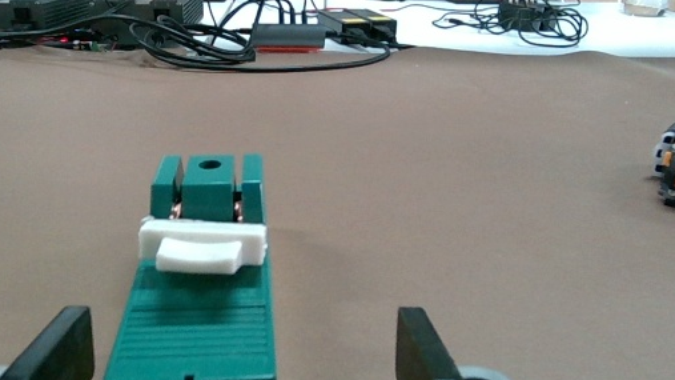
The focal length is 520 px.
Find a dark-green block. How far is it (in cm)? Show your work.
Pixel: (197, 335)
Opposite edges: (125, 308), (273, 308)
Span in the image = 273 - 125 = 148 px
Physical span ≈ 4.3 cm
Distance from the camera = focal length × physical span / span in the image = 520 × 4.3 / 148 = 15.1 cm
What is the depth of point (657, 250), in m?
0.23
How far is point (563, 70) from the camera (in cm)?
55.9
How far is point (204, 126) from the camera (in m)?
0.38
